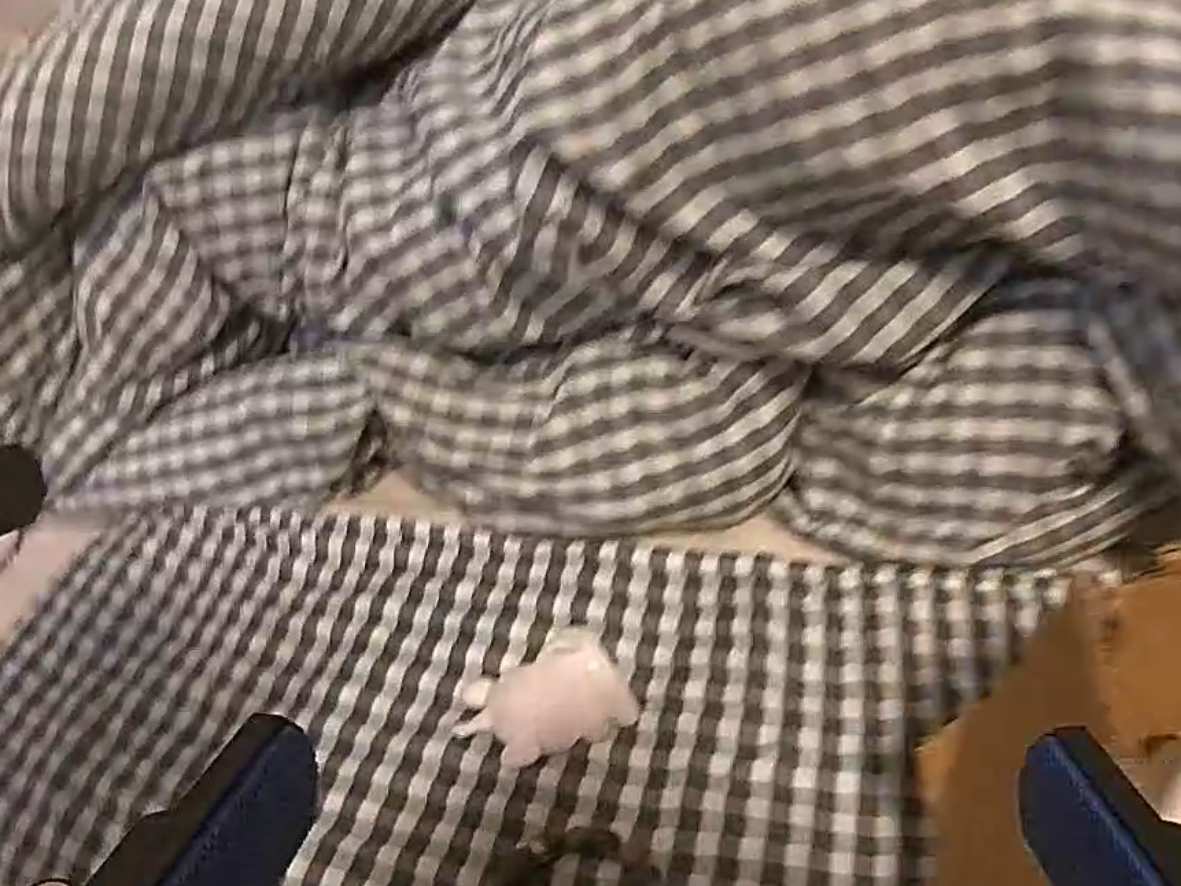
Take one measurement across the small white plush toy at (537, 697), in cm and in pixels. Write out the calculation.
Actual span ≈ 4.6 cm
Edge pixels: (515, 659), (568, 748)
Span in pixels = √((568 − 515)² + (748 − 659)²) = 104 px
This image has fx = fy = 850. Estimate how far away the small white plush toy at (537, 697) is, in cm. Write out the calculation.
Distance from the camera = focal length × actual span ÷ span in pixels = 850 × 4.6 ÷ 104 = 37.6 cm
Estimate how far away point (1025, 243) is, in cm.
33.9
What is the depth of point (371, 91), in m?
0.487
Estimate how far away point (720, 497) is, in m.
0.462
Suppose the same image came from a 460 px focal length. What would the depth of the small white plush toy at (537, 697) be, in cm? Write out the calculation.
Distance from the camera = focal length × actual span ÷ span in pixels = 460 × 4.6 ÷ 104 = 20.3 cm
